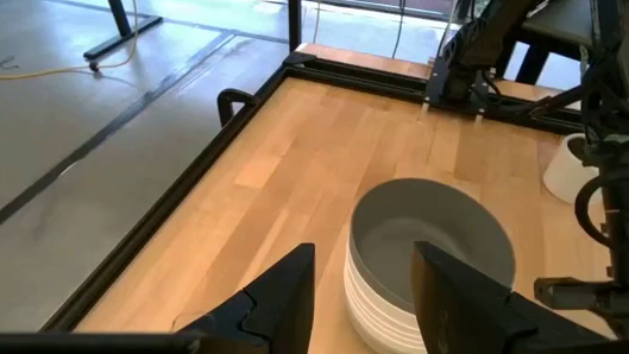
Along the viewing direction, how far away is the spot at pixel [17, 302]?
140.9 cm
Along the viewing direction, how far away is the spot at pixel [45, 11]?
334.4 cm
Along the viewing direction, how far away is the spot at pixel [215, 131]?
218.7 cm
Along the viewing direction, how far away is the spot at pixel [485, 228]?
34.8 cm
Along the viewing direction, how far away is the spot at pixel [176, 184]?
58.4 cm
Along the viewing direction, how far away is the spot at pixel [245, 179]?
61.7 cm
